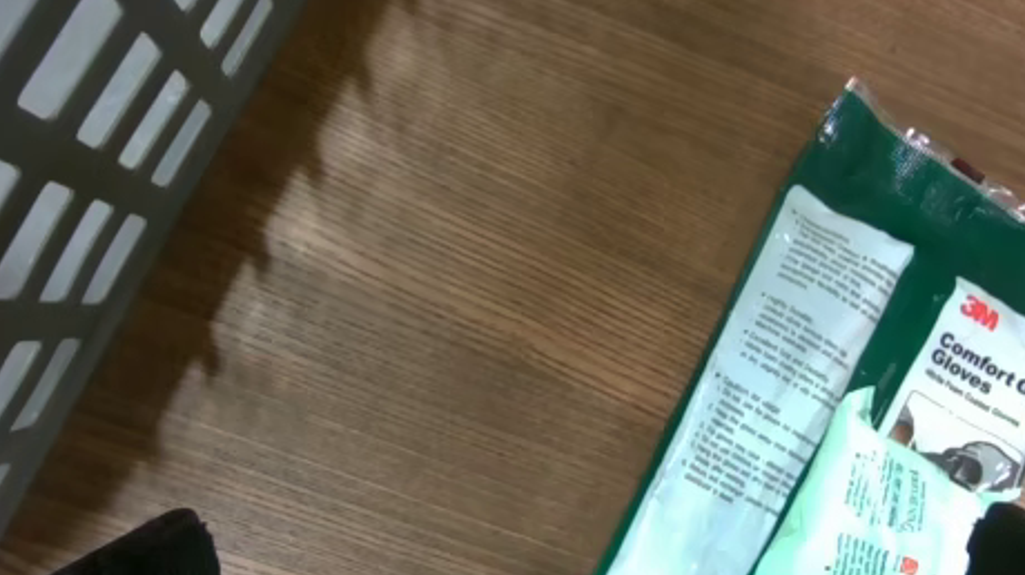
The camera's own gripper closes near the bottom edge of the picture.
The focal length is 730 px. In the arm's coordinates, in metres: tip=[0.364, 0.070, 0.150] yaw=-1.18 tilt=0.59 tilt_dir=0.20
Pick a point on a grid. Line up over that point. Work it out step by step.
Grid: pixel (90, 10)
Where the gripper would land: (530, 445)
Gap right in the picture ≈ -0.090 m
Gap up in the picture ≈ 0.089 m
Picture right, in the arm's axes = (cos(yaw), sin(yaw)) = (cos(-1.18), sin(-1.18)) = (0.381, -0.925)
Picture up, in the arm's axes = (-sin(yaw), cos(yaw)) = (0.925, 0.381)
Move = gap right · picture right + gap up · picture up = -0.090 · (0.381, -0.925) + 0.089 · (0.925, 0.381) = (0.048, 0.117) m
Target = tip + move = (0.364, 0.070) + (0.048, 0.117) = (0.412, 0.187) m
Length of the move = √(0.048² + 0.117²) = 0.126 m
Lined up to begin with (within 0.02 m)? 0.126 ≥ 0.02, so no
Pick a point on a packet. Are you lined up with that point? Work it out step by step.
Packet: pixel (916, 293)
Where the gripper would land: (530, 445)
Gap right in the picture ≈ 0.141 m
Gap up in the picture ≈ 0.056 m
Picture right, in the arm's axes = (cos(yaw), sin(yaw)) = (cos(-1.18), sin(-1.18)) = (0.381, -0.925)
Picture up, in the arm's axes = (-sin(yaw), cos(yaw)) = (0.925, 0.381)
Move = gap right · picture right + gap up · picture up = 0.141 · (0.381, -0.925) + 0.056 · (0.925, 0.381) = (0.106, -0.109) m
Target = tip + move = (0.364, 0.070) + (0.106, -0.109) = (0.470, -0.039) m
Length of the move = √(0.106² + (-0.109)²) = 0.152 m
Lined up (within 0.02 m)? 0.152 ≥ 0.02, so no
